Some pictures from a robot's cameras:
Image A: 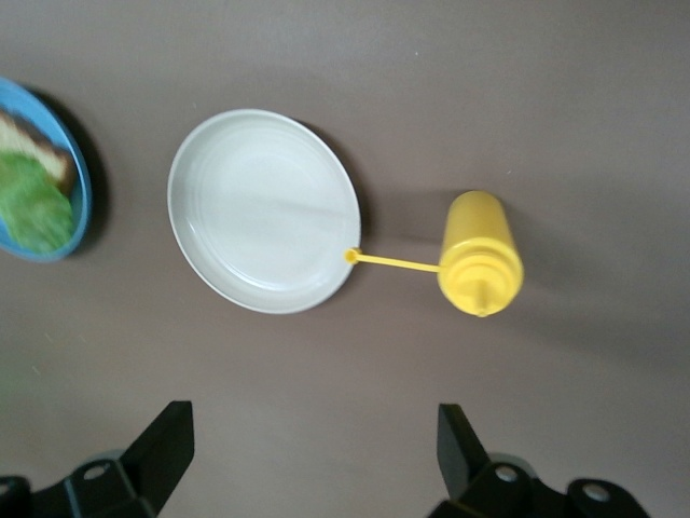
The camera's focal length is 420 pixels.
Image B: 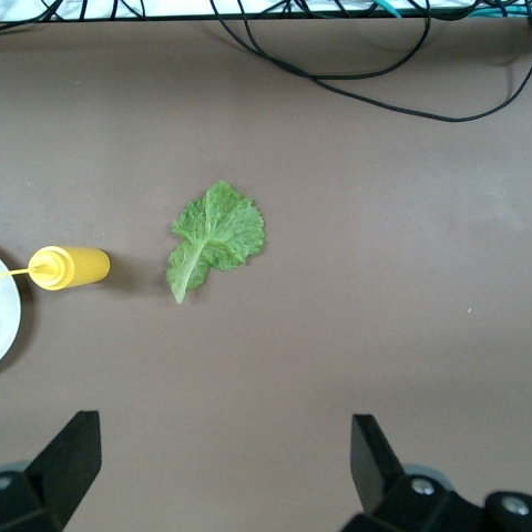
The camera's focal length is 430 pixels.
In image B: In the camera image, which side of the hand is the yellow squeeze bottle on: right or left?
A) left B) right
A
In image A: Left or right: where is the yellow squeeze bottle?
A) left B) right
B
